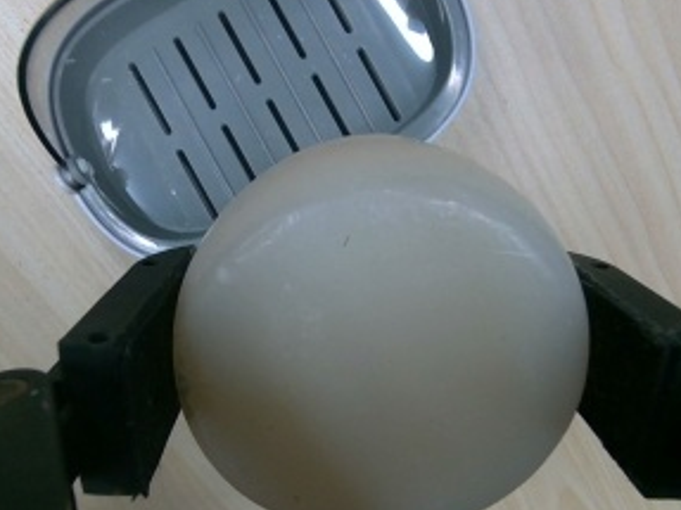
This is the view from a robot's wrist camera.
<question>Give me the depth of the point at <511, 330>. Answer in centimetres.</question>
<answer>7.6 centimetres.</answer>
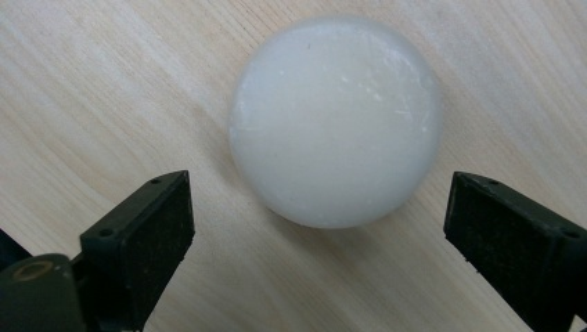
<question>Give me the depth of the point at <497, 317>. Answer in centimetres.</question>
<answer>13.9 centimetres.</answer>
